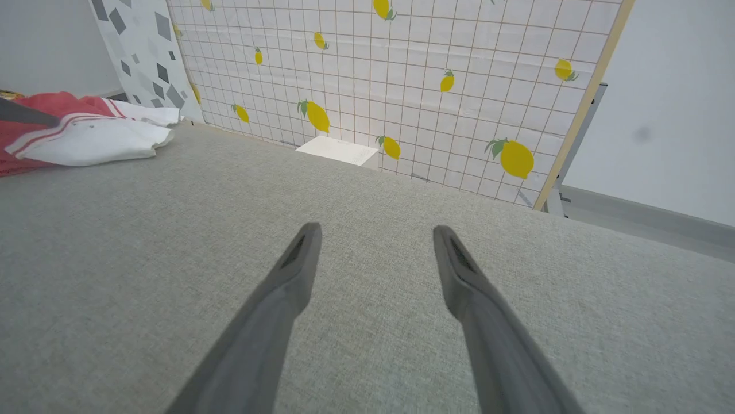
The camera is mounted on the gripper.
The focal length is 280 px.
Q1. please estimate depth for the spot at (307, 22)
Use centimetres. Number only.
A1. 74.4

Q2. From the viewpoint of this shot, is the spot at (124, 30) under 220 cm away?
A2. yes

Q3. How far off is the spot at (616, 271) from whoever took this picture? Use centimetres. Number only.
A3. 20.0

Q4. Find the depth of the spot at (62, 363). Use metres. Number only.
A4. 0.134

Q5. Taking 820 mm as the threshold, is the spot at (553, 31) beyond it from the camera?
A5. no

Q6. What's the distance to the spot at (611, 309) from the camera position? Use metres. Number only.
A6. 0.171

